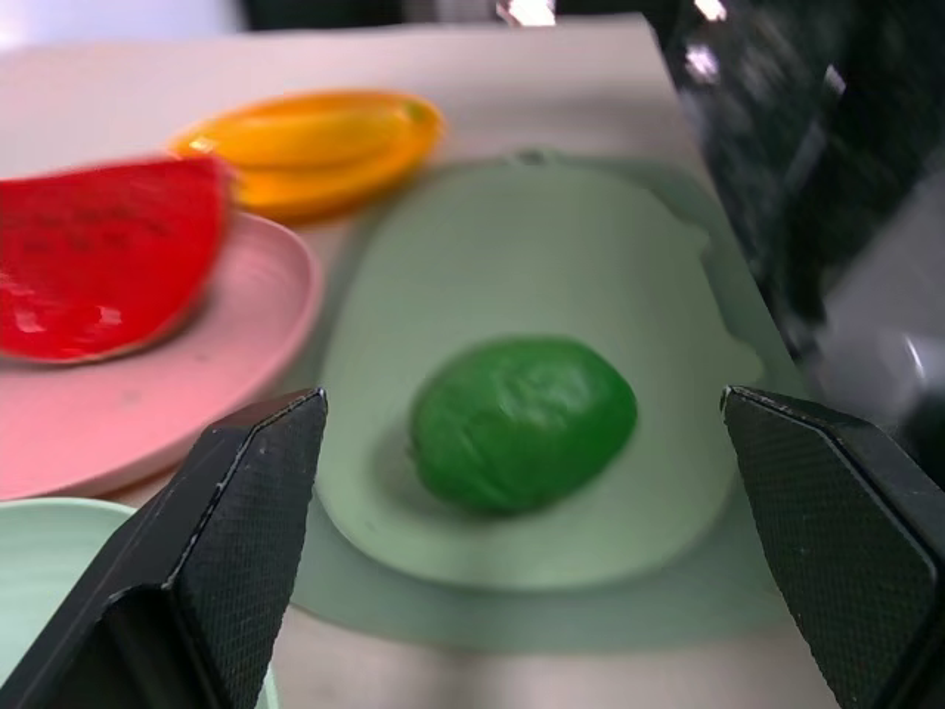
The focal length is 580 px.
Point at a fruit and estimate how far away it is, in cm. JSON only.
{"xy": [523, 421], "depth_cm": 16.2}
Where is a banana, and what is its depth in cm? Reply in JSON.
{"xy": [310, 135], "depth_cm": 41.8}
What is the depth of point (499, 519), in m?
0.185
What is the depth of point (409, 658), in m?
0.159
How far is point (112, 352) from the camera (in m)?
0.255
